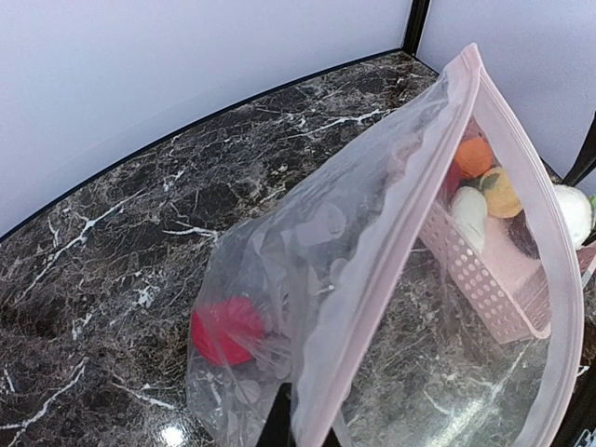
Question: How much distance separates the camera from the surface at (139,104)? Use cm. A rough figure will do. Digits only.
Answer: 46

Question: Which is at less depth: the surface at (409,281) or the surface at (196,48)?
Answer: surface at (409,281)

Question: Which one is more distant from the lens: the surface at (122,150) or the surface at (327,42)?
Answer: surface at (327,42)

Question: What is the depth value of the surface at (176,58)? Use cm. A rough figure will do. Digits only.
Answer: 44

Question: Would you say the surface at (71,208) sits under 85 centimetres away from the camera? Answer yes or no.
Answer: yes

